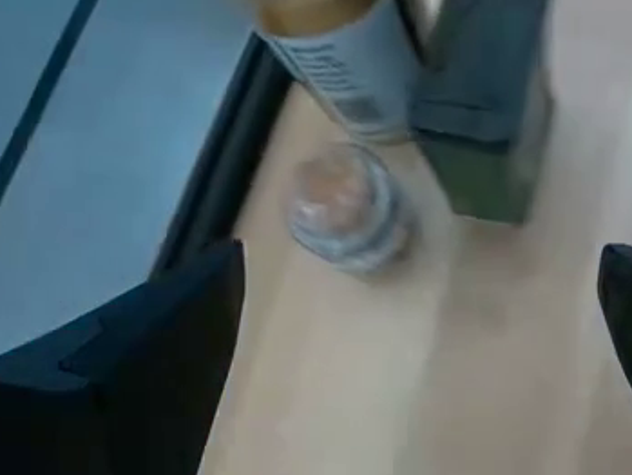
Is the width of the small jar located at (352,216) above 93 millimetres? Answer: No.
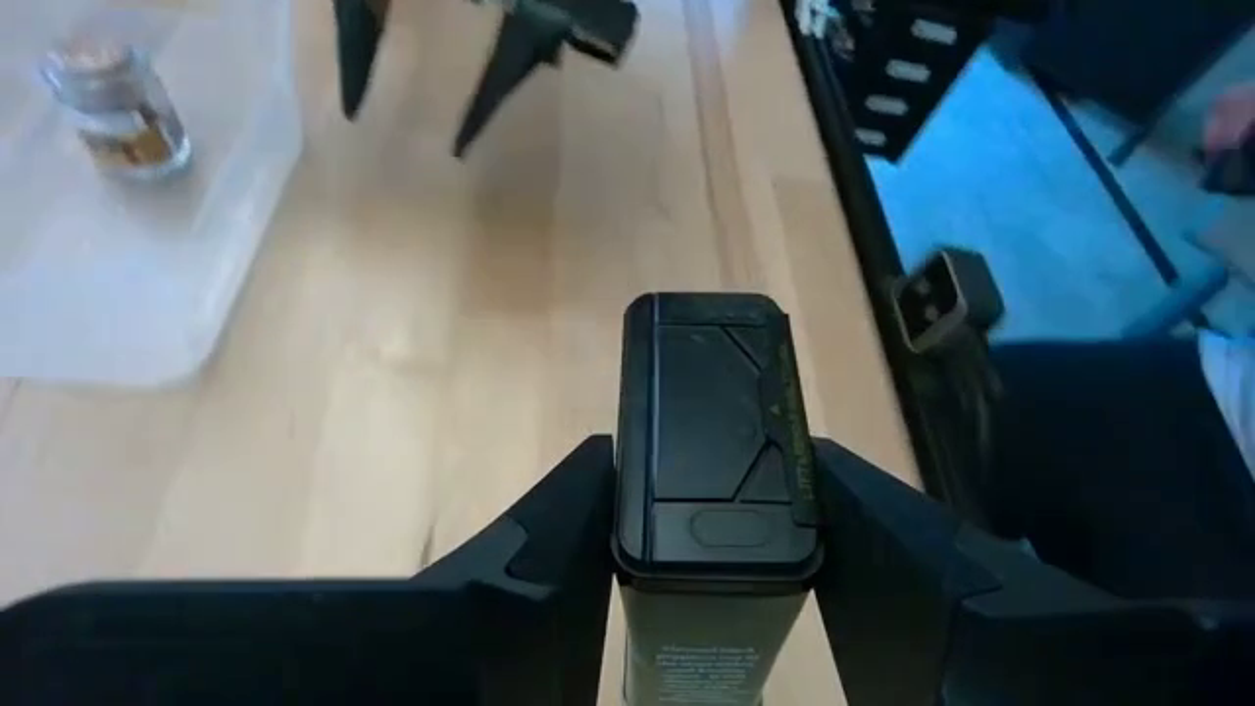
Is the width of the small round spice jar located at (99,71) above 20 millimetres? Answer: Yes.
